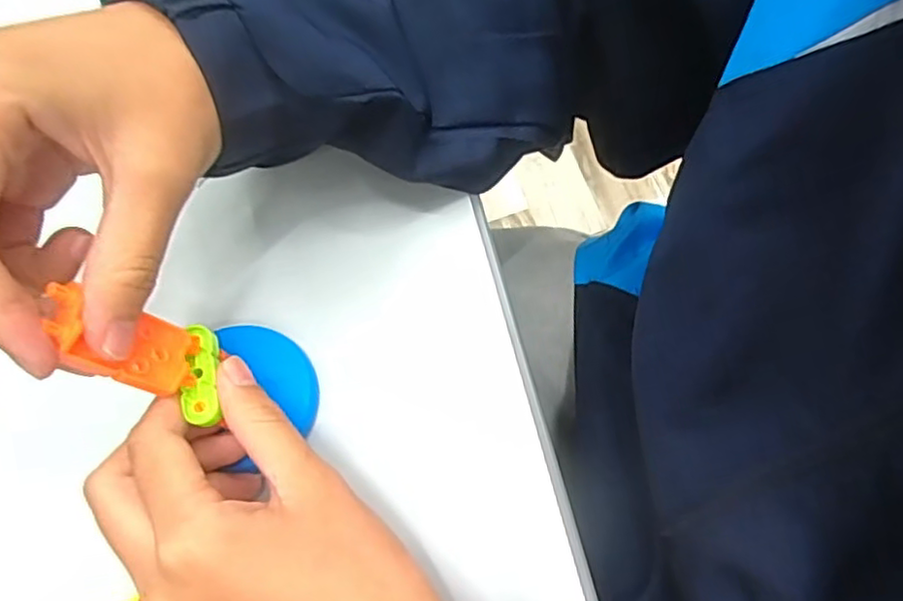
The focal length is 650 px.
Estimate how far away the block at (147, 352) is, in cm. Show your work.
Edge pixels: (44, 314), (189, 376)
Actual size ≈ 5.1 cm
Size in pixels = √((189 − 44)² + (376 − 314)²) = 158 px
Depth = focal length × actual size / size in pixels = 650 × 5.1 / 158 = 21.0 cm
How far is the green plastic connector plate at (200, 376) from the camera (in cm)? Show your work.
Edge pixels: (198, 325), (200, 428)
Actual size ≈ 3.7 cm
Size in pixels = √((200 − 198)² + (428 − 325)²) = 103 px
Depth = focal length × actual size / size in pixels = 650 × 3.7 / 103 = 23.3 cm
